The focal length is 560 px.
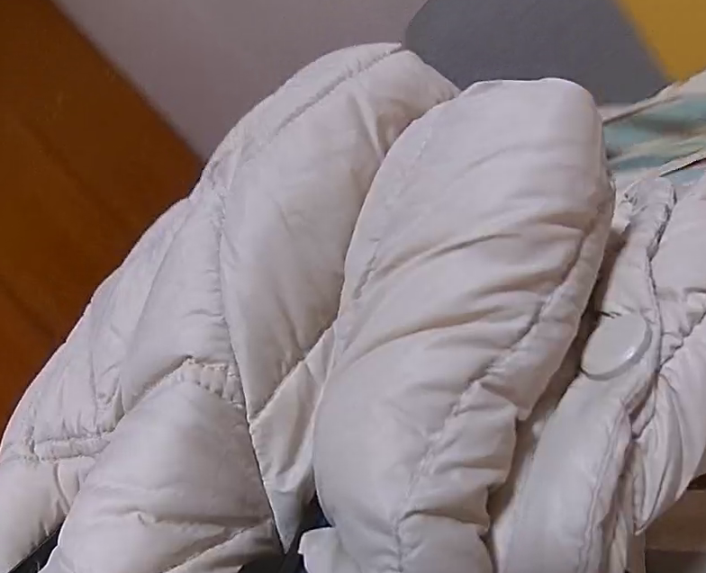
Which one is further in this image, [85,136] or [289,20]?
[85,136]

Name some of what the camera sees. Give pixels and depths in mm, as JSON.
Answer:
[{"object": "round snap button", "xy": [615, 350], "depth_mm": 81}]

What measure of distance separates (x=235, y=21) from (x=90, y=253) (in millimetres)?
764

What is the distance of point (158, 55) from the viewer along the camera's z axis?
1.645 m

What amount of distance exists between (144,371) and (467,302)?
0.077m

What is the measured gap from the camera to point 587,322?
0.087 m

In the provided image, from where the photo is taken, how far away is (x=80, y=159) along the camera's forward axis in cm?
152.8

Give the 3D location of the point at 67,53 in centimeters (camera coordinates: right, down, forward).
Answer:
(-97.2, -81.6, 157.7)

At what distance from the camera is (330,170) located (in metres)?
0.125

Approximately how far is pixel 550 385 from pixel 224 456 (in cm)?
6.0

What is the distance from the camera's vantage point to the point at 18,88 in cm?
143.0

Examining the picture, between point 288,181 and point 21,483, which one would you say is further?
point 21,483

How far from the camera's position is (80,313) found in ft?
4.599

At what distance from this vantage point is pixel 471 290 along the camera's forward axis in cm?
8.1

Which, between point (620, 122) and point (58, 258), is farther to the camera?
point (58, 258)

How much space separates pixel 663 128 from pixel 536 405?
0.767 metres

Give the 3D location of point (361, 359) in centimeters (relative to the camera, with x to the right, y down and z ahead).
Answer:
(0.1, 1.2, 8.8)

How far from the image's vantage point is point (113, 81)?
1.675 m
